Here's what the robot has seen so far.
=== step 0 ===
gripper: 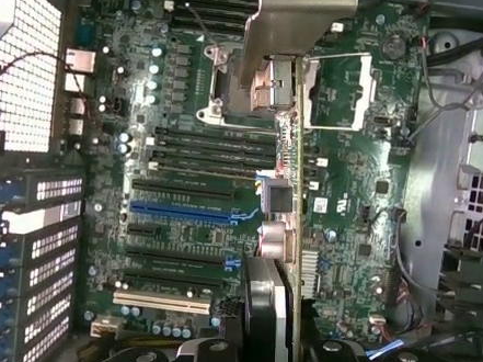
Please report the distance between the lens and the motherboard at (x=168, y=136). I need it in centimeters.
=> 38.1
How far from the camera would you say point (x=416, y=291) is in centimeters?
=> 39.2
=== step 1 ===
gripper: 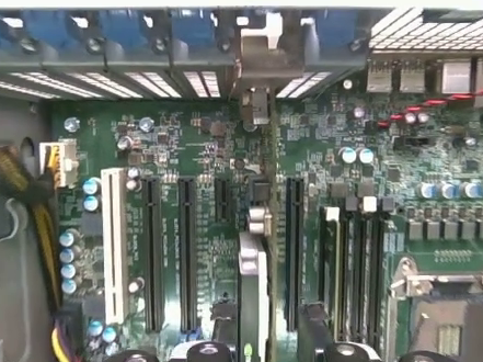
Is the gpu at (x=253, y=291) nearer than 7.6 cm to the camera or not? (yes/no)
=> No.
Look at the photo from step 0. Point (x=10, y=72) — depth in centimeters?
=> 28.0
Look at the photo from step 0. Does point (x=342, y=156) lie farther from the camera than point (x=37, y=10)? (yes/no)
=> Yes.
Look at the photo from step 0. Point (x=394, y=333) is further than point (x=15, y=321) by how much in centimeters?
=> 10.9
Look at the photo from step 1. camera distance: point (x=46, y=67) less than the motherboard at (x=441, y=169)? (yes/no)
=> Yes.
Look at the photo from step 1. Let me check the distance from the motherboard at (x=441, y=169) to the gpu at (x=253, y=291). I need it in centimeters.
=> 14.4
